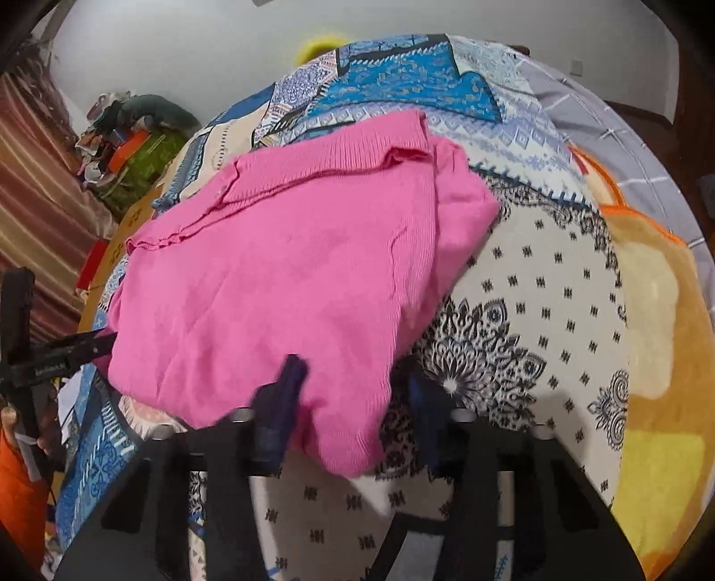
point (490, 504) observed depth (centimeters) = 4
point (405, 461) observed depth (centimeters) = 10
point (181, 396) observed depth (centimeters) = 12
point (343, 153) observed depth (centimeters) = 17
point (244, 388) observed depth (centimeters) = 12
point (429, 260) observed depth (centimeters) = 13
